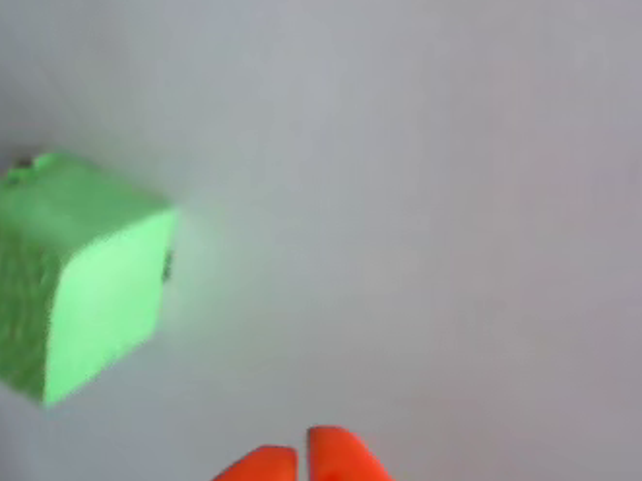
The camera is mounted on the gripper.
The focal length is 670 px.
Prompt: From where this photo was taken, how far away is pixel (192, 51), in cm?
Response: 11.5 cm

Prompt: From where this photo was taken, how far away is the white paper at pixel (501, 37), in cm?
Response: 9.0 cm

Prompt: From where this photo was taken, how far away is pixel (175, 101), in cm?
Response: 12.1 cm

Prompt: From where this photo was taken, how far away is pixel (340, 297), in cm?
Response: 11.9 cm

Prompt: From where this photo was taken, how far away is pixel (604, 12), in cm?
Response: 8.4 cm

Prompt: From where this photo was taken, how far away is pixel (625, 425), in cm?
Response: 10.1 cm

